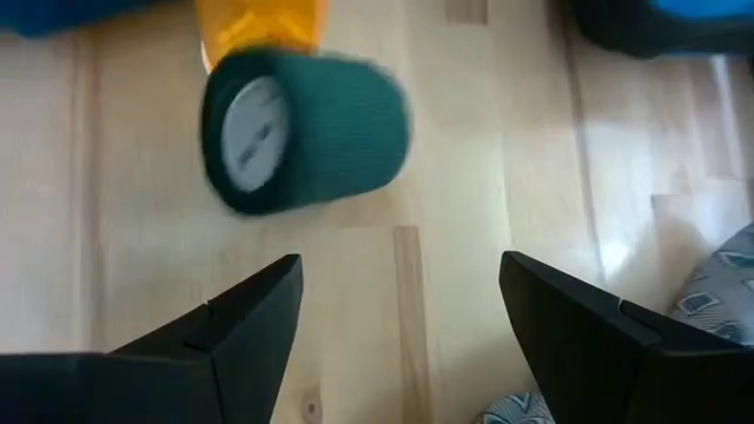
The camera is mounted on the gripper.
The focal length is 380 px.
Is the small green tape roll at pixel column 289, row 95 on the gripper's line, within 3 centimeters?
no
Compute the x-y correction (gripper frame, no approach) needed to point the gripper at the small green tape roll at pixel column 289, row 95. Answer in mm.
34 left, 49 up
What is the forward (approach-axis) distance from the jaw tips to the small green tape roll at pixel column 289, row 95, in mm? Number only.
13
